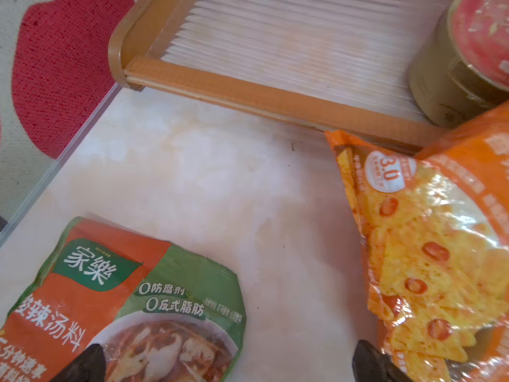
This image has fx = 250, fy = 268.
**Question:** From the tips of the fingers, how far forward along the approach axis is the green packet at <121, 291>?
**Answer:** approximately 1.5 inches

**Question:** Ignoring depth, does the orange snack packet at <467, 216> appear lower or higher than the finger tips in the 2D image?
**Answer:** higher

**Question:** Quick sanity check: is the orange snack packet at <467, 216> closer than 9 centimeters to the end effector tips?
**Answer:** no

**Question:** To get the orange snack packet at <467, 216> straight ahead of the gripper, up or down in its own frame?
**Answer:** up

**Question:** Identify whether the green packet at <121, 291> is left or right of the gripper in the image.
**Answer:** left

